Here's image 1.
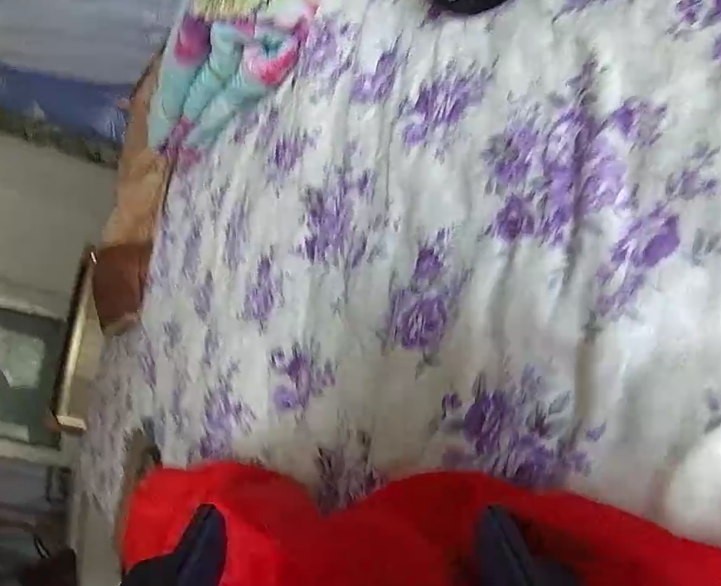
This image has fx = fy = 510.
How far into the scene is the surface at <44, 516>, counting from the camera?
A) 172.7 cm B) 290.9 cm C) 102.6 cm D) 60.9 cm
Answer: A) 172.7 cm
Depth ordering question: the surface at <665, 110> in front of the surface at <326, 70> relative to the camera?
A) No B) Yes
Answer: B) Yes
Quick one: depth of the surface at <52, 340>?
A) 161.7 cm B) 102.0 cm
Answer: A) 161.7 cm
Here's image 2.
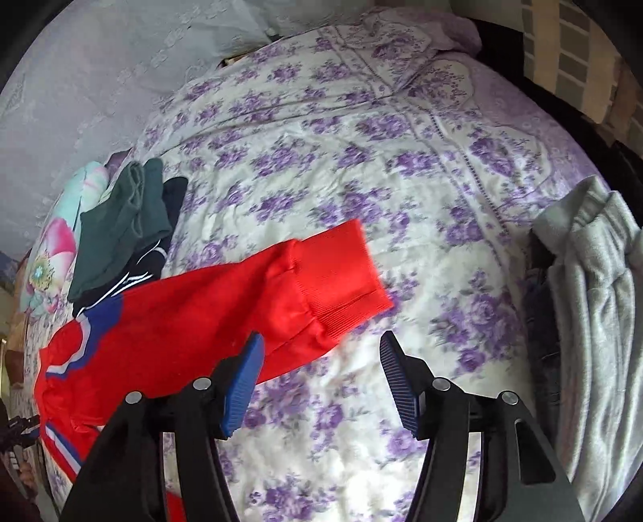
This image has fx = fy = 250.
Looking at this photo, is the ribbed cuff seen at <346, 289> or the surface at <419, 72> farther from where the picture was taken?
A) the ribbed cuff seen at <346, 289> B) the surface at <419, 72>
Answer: B) the surface at <419, 72>
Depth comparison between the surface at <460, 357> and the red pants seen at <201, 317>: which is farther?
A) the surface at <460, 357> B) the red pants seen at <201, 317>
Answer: B) the red pants seen at <201, 317>
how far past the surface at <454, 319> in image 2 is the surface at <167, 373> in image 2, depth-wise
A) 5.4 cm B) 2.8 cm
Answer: B) 2.8 cm
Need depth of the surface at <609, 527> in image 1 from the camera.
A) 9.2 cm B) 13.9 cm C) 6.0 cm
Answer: A) 9.2 cm
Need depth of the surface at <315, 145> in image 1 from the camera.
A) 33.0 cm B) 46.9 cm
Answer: A) 33.0 cm
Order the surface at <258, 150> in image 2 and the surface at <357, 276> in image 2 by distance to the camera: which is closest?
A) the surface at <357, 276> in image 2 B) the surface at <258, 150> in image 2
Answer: A) the surface at <357, 276> in image 2
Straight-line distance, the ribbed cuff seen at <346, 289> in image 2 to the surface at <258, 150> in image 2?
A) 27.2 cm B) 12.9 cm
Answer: A) 27.2 cm
